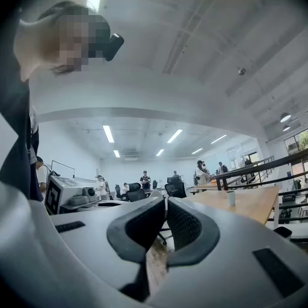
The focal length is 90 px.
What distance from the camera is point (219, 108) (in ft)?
6.689

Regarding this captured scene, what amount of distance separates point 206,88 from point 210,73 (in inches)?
20.03

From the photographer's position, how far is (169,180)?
2.275 metres

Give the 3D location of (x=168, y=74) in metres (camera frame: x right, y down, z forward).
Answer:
(0.286, -2.006, 1.822)

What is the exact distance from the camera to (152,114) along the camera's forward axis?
150.7 cm

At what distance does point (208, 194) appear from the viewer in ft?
4.126

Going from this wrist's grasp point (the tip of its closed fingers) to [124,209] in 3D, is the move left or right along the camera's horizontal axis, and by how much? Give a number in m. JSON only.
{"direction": "left", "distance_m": 0.039}

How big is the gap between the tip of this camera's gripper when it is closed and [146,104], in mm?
1573

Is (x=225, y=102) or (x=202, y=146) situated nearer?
(x=225, y=102)

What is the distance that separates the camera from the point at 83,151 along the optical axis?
4.377m

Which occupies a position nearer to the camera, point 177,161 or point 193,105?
point 193,105

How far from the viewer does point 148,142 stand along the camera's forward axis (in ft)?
18.127

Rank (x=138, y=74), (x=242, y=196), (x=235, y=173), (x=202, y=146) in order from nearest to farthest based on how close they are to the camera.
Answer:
(x=242, y=196)
(x=235, y=173)
(x=138, y=74)
(x=202, y=146)

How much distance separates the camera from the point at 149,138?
5120mm

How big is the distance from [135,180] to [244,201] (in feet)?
20.763

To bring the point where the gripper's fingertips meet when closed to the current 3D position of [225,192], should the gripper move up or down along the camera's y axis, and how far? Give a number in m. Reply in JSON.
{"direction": "down", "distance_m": 0.542}

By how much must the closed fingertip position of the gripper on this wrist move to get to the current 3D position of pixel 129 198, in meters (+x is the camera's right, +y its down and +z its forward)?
(-0.505, 0.814, 1.592)

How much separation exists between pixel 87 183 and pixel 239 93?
8.187 m

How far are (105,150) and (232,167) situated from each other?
839.0cm

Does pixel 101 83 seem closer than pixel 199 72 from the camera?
Yes

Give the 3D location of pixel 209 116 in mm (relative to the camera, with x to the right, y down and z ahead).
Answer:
(1263, -881, 1758)

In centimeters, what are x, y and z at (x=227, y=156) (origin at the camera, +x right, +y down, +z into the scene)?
(490.6, 16.3, 489.8)

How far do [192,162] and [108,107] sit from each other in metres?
6.794

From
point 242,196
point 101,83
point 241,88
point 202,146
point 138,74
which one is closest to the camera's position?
point 242,196

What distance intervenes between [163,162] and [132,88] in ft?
18.705

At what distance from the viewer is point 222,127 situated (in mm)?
2021

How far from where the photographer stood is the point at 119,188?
19.450 ft
